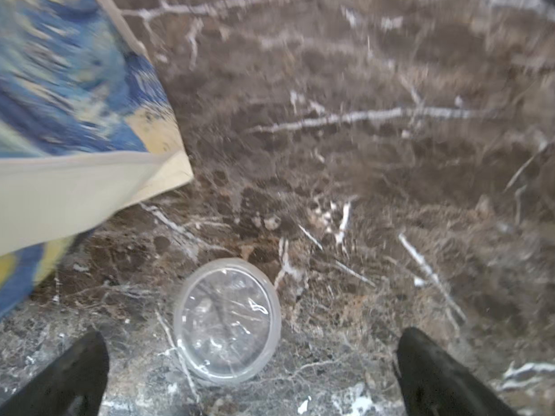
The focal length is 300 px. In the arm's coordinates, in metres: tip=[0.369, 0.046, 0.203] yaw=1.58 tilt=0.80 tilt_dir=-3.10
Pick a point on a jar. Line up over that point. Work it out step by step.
Jar: at (227, 322)
Spot straight below the gripper: (258, 315)
Offset right in the picture ≈ -0.022 m
Offset up in the picture ≈ -0.006 m
Picture right, in the arm's axes = (cos(yaw), sin(yaw)) = (cos(1.58), sin(1.58)) = (-0.009, 1.000)
Picture up, in the arm's axes = (-sin(yaw), cos(yaw)) = (-1.000, -0.009)
Move = offset right × picture right + offset up × picture up = -0.022 × (-0.009, 1.000) + (-0.006) × (-1.000, -0.009) = (0.006, -0.022) m
New position = tip + move = (0.369, 0.046) + (0.006, -0.022) = (0.375, 0.024) m
Length of the move = √(0.006² + (-0.022)²) = 0.023 m
Lined up before moving (within 0.02 m)? 0.023 ≥ 0.02, so no
